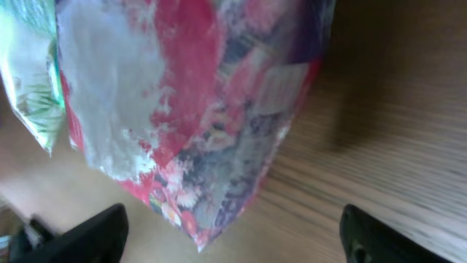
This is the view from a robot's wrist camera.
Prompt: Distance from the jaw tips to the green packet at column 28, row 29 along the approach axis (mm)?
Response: That'd be 114 mm.

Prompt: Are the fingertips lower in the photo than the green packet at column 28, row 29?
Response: Yes.

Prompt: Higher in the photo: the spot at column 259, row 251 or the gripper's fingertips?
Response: In the photo, the gripper's fingertips appear higher than the spot at column 259, row 251.

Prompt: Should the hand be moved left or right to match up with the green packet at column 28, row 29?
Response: The answer is left.

